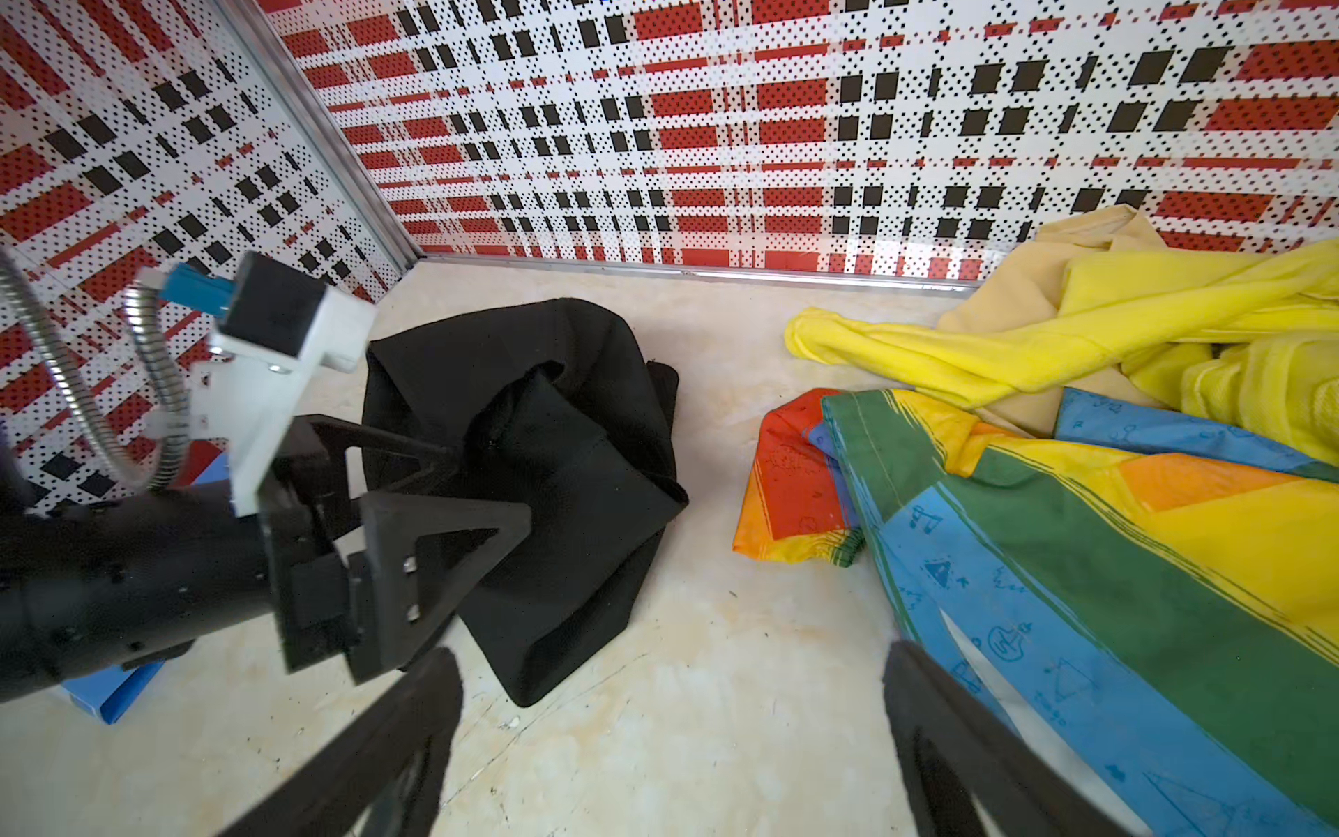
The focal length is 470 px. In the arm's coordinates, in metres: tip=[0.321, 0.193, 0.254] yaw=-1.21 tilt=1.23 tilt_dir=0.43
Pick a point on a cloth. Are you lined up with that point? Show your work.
Cloth: pixel (532, 388)
Spot straight below the gripper: (749, 805)
Gap right in the image: about -0.106 m
Gap up in the image: about 0.182 m
Image right, in the arm's axes = (cos(yaw), sin(yaw)) = (cos(-1.21), sin(-1.21)) = (0.353, -0.936)
Image up, in the arm's axes = (-sin(yaw), cos(yaw)) = (0.936, 0.353)
Move = gap right * image right + gap up * image up = -0.106 * (0.353, -0.936) + 0.182 * (0.936, 0.353) = (0.133, 0.163) m
Goal = tip + move = (0.321, 0.193) + (0.133, 0.163) = (0.454, 0.356) m
Distance to move = sqrt(0.133^2 + 0.163^2) = 0.210 m
Lined up (within 0.02 m)? 0.210 >= 0.02, so no
